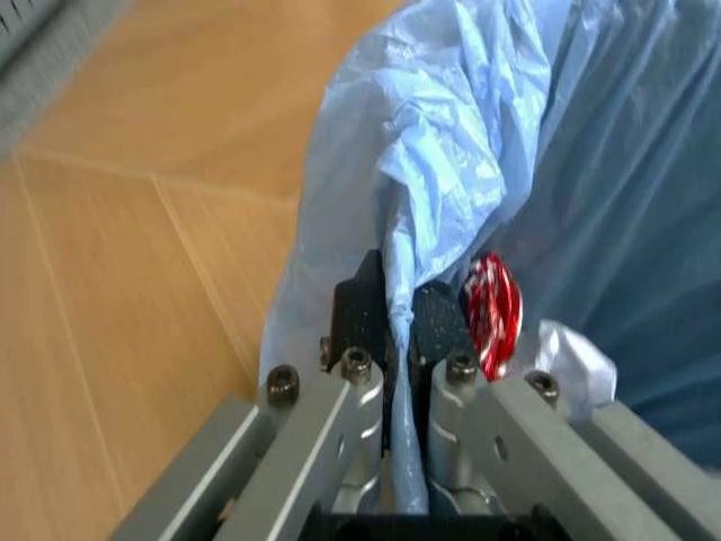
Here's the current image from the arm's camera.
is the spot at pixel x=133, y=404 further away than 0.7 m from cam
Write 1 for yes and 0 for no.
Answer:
0
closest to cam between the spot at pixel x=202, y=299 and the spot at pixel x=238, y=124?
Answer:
The spot at pixel x=202, y=299.
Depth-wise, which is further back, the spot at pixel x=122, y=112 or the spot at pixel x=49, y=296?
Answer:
The spot at pixel x=122, y=112.
